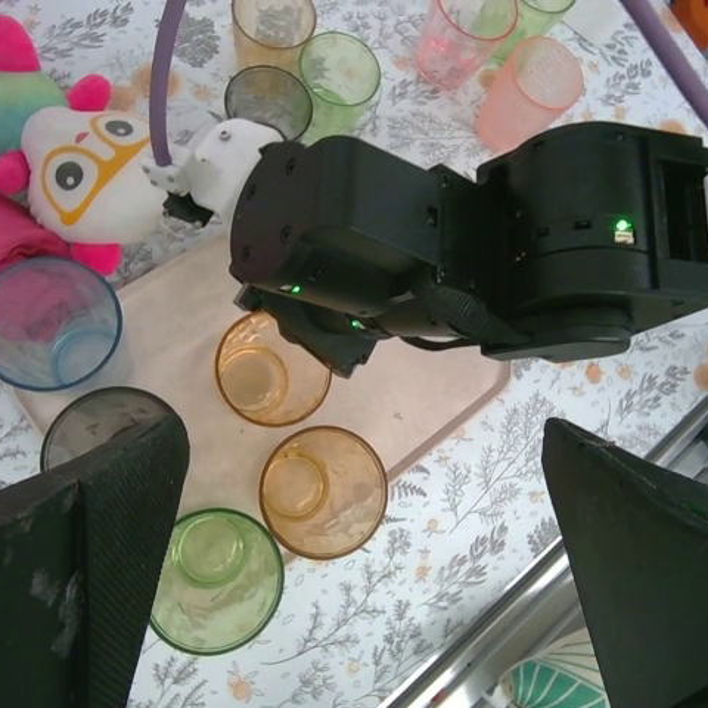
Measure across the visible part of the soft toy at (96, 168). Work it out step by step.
Real size ≈ 11.3 cm
Edge pixels: (46, 226), (140, 119)
Size in pixels = √((140 - 46)² + (226 - 119)²) = 142 px
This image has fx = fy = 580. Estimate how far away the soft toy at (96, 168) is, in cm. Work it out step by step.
Depth = focal length × real size / size in pixels = 580 × 11.3 / 142 = 46.2 cm
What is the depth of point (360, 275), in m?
0.223
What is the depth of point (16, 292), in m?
0.373
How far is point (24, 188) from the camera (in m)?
0.447
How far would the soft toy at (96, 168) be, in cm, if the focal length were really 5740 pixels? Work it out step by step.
Depth = focal length × real size / size in pixels = 5740 × 11.3 / 142 = 456.8 cm
